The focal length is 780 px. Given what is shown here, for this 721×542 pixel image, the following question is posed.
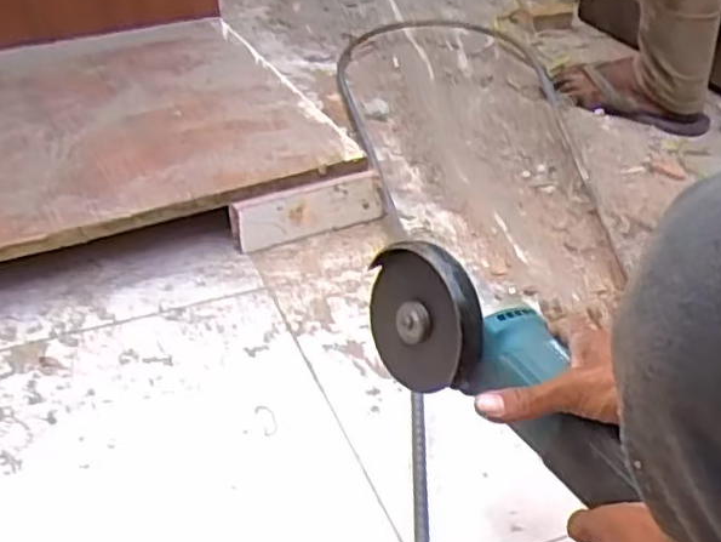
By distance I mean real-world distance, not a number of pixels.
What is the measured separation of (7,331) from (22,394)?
0.104 meters

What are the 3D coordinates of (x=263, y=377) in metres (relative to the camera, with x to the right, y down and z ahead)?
(-0.094, 0.104, 0.761)

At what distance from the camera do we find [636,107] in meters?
1.217

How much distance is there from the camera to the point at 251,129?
40.68 inches

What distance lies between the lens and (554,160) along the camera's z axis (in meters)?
1.135

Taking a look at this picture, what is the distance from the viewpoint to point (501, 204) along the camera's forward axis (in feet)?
3.367

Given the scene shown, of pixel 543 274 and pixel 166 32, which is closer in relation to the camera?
pixel 543 274

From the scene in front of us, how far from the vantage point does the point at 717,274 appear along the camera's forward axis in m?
0.228

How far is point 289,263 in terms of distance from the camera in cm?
92.3

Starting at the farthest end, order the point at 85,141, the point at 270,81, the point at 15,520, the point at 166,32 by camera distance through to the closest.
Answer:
the point at 166,32, the point at 270,81, the point at 85,141, the point at 15,520

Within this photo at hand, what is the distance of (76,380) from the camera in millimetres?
760

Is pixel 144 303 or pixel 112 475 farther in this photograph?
pixel 144 303

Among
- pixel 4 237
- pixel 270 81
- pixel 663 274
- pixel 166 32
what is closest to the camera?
pixel 663 274

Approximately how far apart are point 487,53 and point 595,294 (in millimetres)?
753

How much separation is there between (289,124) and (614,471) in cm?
71.7

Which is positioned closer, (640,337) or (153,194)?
(640,337)

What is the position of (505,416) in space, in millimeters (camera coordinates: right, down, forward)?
(87, 87, 469)

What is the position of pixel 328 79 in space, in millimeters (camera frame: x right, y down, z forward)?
(-54, -328, 1351)

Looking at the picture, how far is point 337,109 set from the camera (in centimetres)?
125.7

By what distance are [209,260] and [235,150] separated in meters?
0.147

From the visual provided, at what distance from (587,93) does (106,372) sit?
870mm

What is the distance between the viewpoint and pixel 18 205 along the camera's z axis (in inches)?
34.46

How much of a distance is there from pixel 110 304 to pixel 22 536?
0.966 feet
